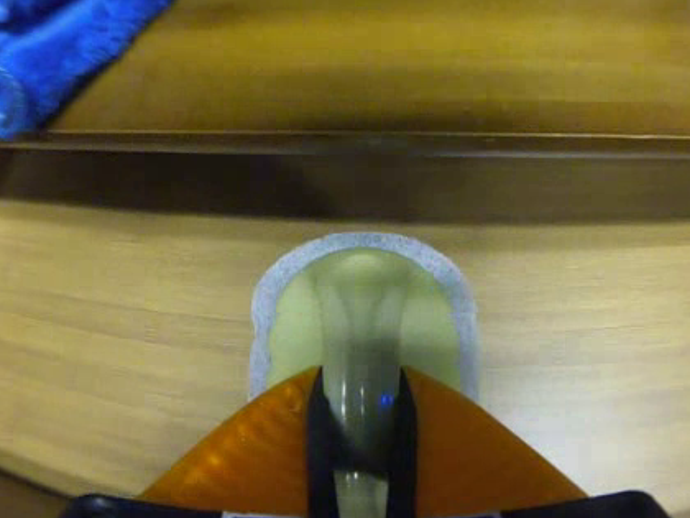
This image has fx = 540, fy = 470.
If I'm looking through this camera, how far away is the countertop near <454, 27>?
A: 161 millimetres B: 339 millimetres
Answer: A
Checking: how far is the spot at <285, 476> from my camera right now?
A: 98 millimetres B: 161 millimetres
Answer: A
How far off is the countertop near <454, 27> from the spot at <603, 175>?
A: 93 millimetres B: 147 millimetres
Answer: B
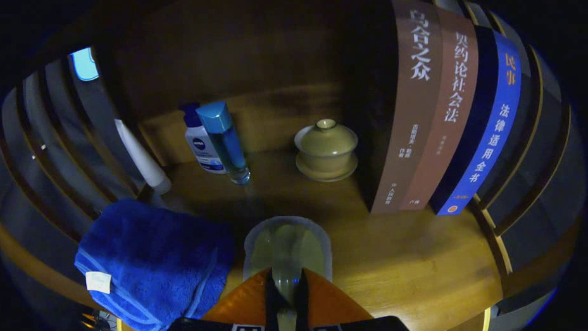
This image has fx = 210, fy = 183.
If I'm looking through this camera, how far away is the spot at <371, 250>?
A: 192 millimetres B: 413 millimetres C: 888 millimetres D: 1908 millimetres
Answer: A
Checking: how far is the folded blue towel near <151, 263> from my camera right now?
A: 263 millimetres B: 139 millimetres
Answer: B
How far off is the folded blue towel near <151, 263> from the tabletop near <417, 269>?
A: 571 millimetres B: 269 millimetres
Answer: B
